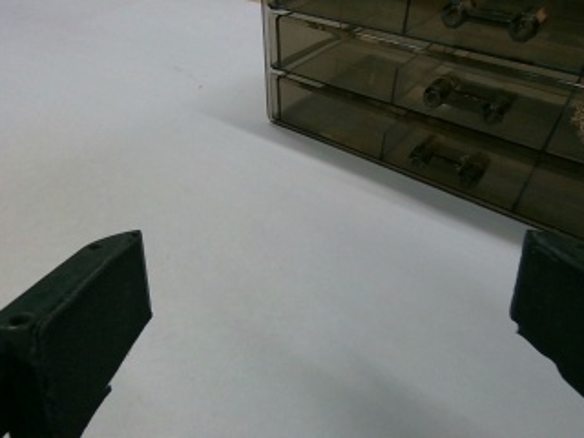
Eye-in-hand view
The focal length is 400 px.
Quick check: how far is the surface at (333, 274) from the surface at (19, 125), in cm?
approximately 23.4cm
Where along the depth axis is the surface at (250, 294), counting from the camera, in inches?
approximately 6.4in
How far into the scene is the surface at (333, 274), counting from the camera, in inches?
approximately 6.6in
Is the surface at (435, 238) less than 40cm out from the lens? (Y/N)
Y
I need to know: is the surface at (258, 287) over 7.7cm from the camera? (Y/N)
Y
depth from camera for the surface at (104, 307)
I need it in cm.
approximately 7.5cm
